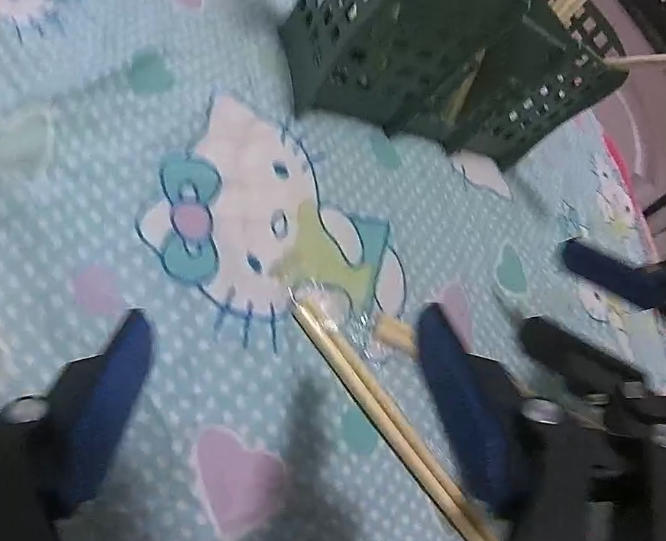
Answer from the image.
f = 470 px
less depth (the spot at pixel (136,92) vs the spot at pixel (528,195)): The spot at pixel (136,92).
less depth (the spot at pixel (355,137) vs the spot at pixel (98,81)): The spot at pixel (98,81).
the spot at pixel (399,37) vs the spot at pixel (305,532) closest: The spot at pixel (305,532).
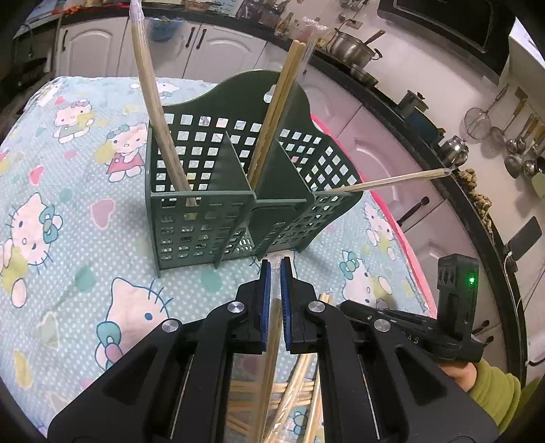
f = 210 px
less depth (the spot at pixel (220,319) vs the spot at pixel (162,94)): The spot at pixel (220,319).
less depth (the spot at pixel (180,239) vs the spot at pixel (124,208)): The spot at pixel (180,239).
the spot at pixel (341,371) vs the spot at pixel (412,232) closest: The spot at pixel (341,371).
